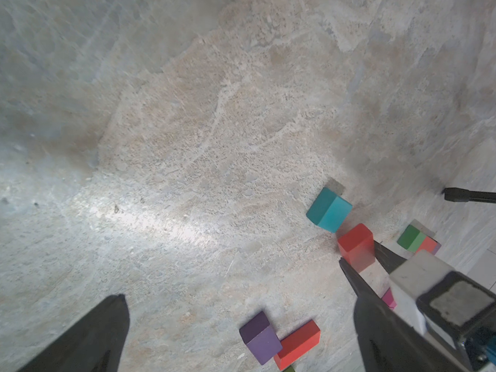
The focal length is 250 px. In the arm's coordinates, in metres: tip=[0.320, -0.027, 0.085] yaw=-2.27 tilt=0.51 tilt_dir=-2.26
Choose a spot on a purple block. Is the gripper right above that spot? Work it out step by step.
Purple block: pixel (257, 333)
Spot straight below the gripper: (184, 203)
Gap right in the image ≈ 0.051 m
Gap up in the image ≈ -0.148 m
Image right, in the arm's axes = (cos(yaw), sin(yaw)) = (cos(-2.27), sin(-2.27)) = (-0.644, -0.765)
Image up, in the arm's axes = (-sin(yaw), cos(yaw)) = (0.765, -0.644)
Move = gap right × image right + gap up × image up = 0.051 × (-0.644, -0.765) + (-0.148) × (0.765, -0.644) = (-0.146, 0.056) m
Goal = tip + move = (0.320, -0.027) + (-0.146, 0.056) = (0.174, 0.029) m
Length of the move = √((-0.146)² + 0.056²) = 0.156 m
Lined up (within 0.02 m)? 0.156 ≥ 0.02, so no
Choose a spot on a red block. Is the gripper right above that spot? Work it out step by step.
Red block: pixel (355, 243)
Spot straight below the gripper: (184, 203)
Gap right in the image ≈ 0.155 m
Gap up in the image ≈ -0.084 m
Image right, in the arm's axes = (cos(yaw), sin(yaw)) = (cos(-2.27), sin(-2.27)) = (-0.644, -0.765)
Image up, in the arm's axes = (-sin(yaw), cos(yaw)) = (0.765, -0.644)
Move = gap right × image right + gap up × image up = 0.155 × (-0.644, -0.765) + (-0.084) × (0.765, -0.644) = (-0.164, -0.064) m
Goal = tip + move = (0.320, -0.027) + (-0.164, -0.064) = (0.156, -0.091) m
Length of the move = √((-0.164)² + (-0.064)²) = 0.176 m
Lined up (within 0.02 m)? 0.176 ≥ 0.02, so no
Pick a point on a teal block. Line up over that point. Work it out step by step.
Teal block: pixel (328, 211)
Spot straight below the gripper: (184, 203)
Gap right in the image ≈ 0.112 m
Gap up in the image ≈ -0.035 m
Image right, in the arm's axes = (cos(yaw), sin(yaw)) = (cos(-2.27), sin(-2.27)) = (-0.644, -0.765)
Image up, in the arm's axes = (-sin(yaw), cos(yaw)) = (0.765, -0.644)
Move = gap right × image right + gap up × image up = 0.112 × (-0.644, -0.765) + (-0.035) × (0.765, -0.644) = (-0.099, -0.063) m
Goal = tip + move = (0.320, -0.027) + (-0.099, -0.063) = (0.221, -0.090) m
Length of the move = √((-0.099)² + (-0.063)²) = 0.117 m
Lined up before moving (within 0.02 m)? 0.117 ≥ 0.02, so no
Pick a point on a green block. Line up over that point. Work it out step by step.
Green block: pixel (411, 232)
Spot straight below the gripper: (184, 203)
Gap right in the image ≈ 0.290 m
Gap up in the image ≈ -0.134 m
Image right, in the arm's axes = (cos(yaw), sin(yaw)) = (cos(-2.27), sin(-2.27)) = (-0.644, -0.765)
Image up, in the arm's axes = (-sin(yaw), cos(yaw)) = (0.765, -0.644)
Move = gap right × image right + gap up × image up = 0.290 × (-0.644, -0.765) + (-0.134) × (0.765, -0.644) = (-0.289, -0.136) m
Goal = tip + move = (0.320, -0.027) + (-0.289, -0.136) = (0.031, -0.163) m
Length of the move = √((-0.289)² + (-0.136)²) = 0.319 m
Lined up before moving (within 0.02 m)? 0.319 ≥ 0.02, so no
